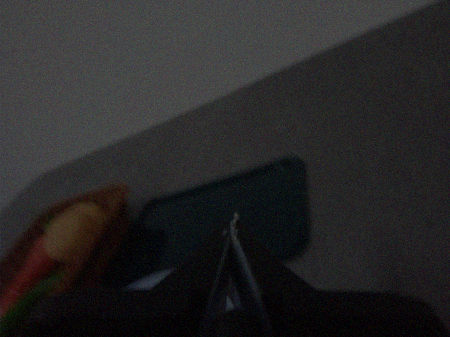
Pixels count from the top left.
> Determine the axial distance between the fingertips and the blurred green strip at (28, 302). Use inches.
7.8 in
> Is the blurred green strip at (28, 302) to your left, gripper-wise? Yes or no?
yes
